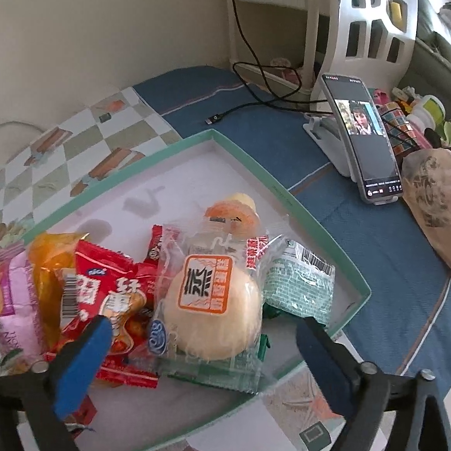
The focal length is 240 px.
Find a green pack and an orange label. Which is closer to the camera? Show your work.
Green pack: at (300, 286), depth ≈ 14.8 cm
Orange label: at (211, 309), depth ≈ 11.3 cm
Depths: 11.3 < 14.8
Answer: orange label
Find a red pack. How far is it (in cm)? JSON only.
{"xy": [108, 290], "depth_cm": 12.8}
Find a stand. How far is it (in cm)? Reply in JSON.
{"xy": [332, 142], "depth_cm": 25.7}
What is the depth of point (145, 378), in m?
0.138
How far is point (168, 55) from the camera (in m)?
0.371
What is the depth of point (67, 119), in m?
0.344
